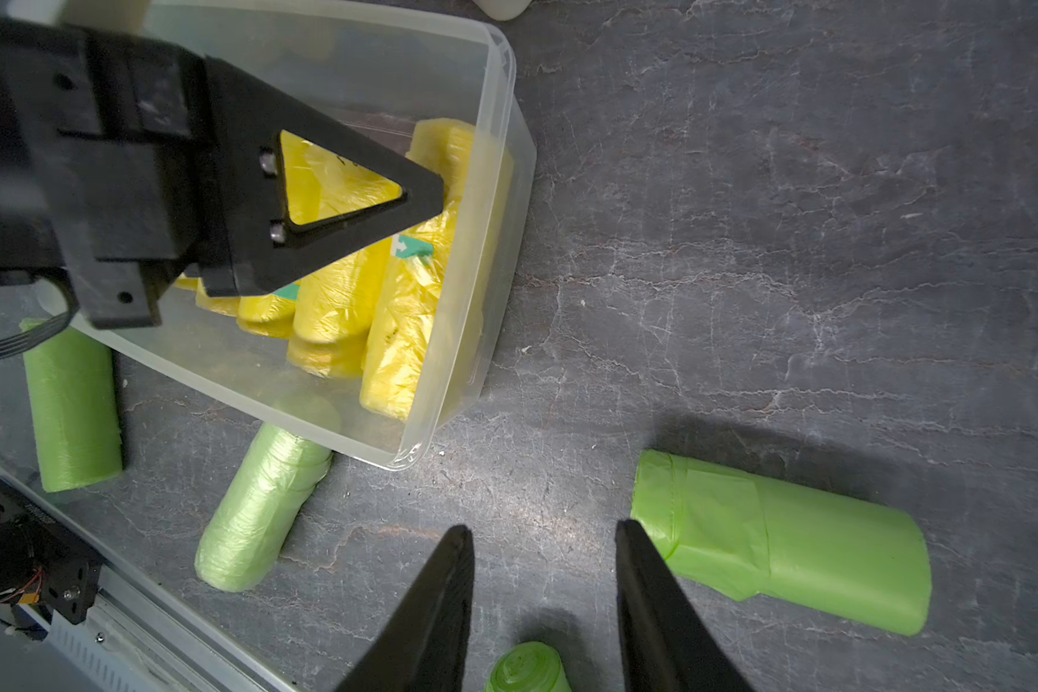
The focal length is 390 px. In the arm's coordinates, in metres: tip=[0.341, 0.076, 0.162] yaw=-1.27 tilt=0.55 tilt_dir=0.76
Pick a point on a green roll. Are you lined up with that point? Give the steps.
Green roll: at (786, 539)
Going straight down, the gripper lands at: (607, 427)
Gap right in the picture ≈ 0.087 m
Gap up in the picture ≈ -0.035 m
Picture right, in the arm's axes = (cos(yaw), sin(yaw)) = (cos(-1.27), sin(-1.27)) = (0.296, -0.955)
Picture up, in the arm's axes = (-sin(yaw), cos(yaw)) = (0.955, 0.296)
Move = gap right × picture right + gap up × picture up = 0.087 × (0.296, -0.955) + (-0.035) × (0.955, 0.296) = (-0.008, -0.093) m
Target = tip + move = (0.341, 0.076) + (-0.008, -0.093) = (0.333, -0.017) m
Length of the move = √((-0.008)² + (-0.093)²) = 0.093 m
Lined up (within 0.02 m)? 0.093 ≥ 0.02, so no
